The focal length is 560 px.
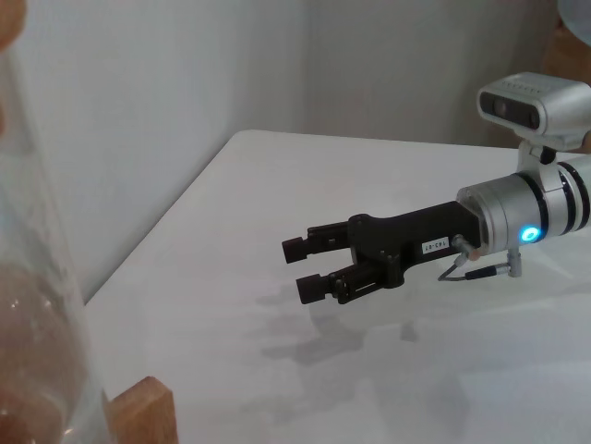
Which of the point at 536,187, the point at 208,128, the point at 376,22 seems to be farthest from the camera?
the point at 376,22

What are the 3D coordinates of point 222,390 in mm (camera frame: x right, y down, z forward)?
(-47, 116, 394)

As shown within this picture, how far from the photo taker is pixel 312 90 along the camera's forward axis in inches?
48.89

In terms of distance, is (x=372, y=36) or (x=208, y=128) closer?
(x=208, y=128)

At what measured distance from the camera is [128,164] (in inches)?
21.63

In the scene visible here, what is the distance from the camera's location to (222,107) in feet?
2.522

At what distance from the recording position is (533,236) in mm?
372

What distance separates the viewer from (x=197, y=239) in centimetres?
56.2

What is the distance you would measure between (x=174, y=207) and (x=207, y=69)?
0.199 meters

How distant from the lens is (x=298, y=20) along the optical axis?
3.625ft

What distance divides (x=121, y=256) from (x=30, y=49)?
0.707 ft

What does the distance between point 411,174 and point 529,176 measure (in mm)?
300

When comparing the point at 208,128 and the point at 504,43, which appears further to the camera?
the point at 504,43

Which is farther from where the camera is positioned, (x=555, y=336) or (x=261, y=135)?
(x=261, y=135)

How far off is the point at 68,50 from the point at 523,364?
0.415m

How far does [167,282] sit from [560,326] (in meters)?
0.327

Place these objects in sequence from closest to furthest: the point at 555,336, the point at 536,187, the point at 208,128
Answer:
the point at 536,187 → the point at 555,336 → the point at 208,128

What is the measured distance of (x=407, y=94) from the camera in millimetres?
1230

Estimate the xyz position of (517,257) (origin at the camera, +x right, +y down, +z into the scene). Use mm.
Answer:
(160, 23, 398)

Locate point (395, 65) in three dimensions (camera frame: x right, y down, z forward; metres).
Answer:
(0.225, -0.337, 1.200)

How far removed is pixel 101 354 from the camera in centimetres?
42.6

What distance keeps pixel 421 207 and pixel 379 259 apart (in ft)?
0.924

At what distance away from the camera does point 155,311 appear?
467 mm
